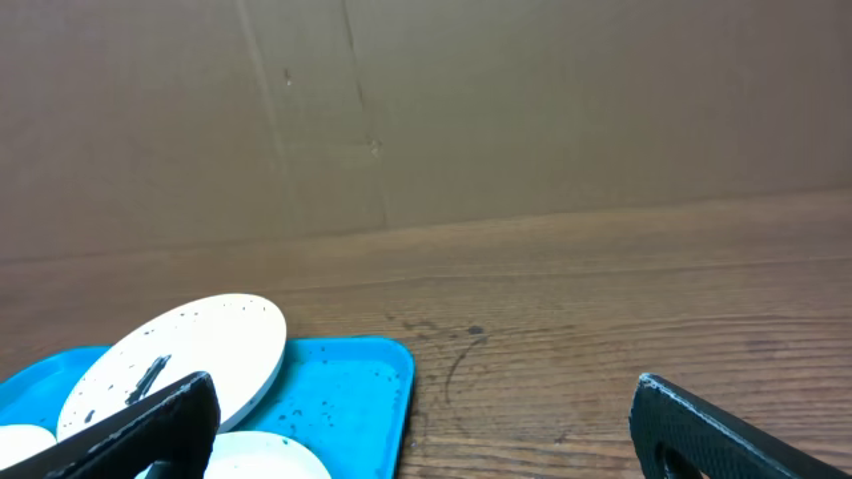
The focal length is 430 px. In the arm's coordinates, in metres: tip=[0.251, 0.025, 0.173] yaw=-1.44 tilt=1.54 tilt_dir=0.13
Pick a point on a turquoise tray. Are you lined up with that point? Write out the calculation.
Turquoise tray: at (334, 387)
Spot straight below the gripper: below the image
Gap right in the image ~ -0.104 m
Gap up in the image ~ 0.198 m
Image right, in the arm's axes = (cos(yaw), sin(yaw)) = (cos(-1.44), sin(-1.44)) = (0.130, -0.991)
Image up, in the arm's axes = (-sin(yaw), cos(yaw)) = (0.991, 0.130)
Move = gap right * image right + gap up * image up = -0.104 * (0.130, -0.991) + 0.198 * (0.991, 0.130) = (0.183, 0.129) m
New position = tip + move = (0.251, 0.025) + (0.183, 0.129) = (0.434, 0.154) m
Length of the move = sqrt(0.183**2 + 0.129**2) = 0.224 m
Lined up (within 0.02 m)? 0.224 >= 0.02, so no
